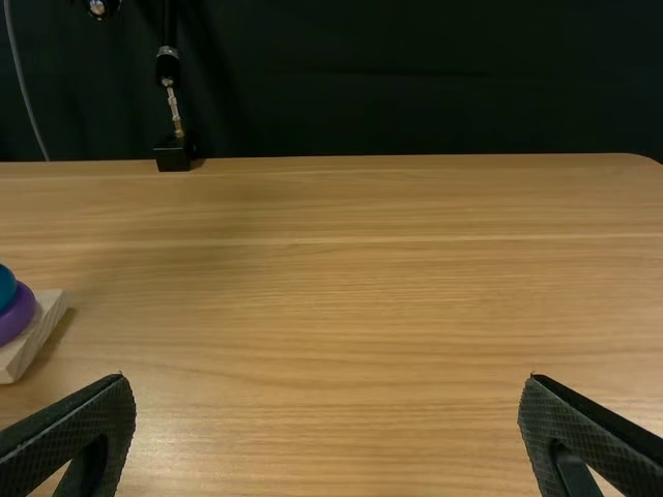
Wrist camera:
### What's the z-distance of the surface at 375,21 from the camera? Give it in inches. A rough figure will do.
About 23 inches.

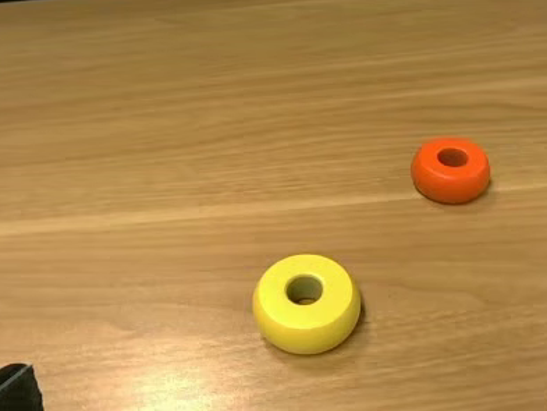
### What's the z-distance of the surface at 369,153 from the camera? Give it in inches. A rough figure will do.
About 13 inches.

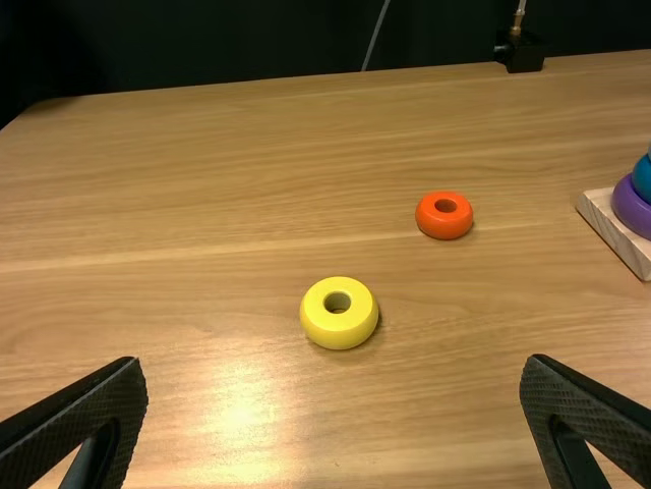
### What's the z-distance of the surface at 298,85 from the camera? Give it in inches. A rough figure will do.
About 22 inches.

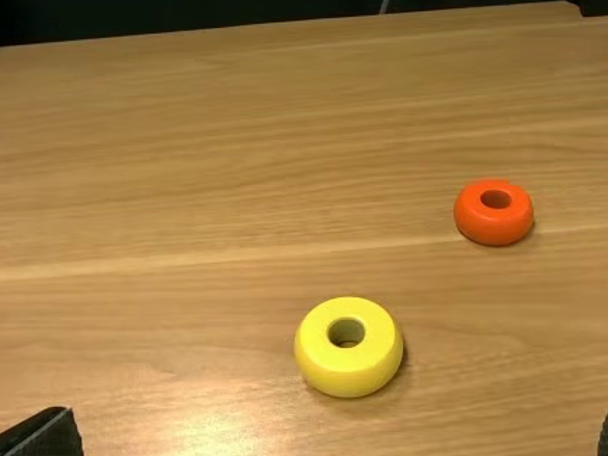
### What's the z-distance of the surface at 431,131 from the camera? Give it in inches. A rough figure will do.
About 16 inches.

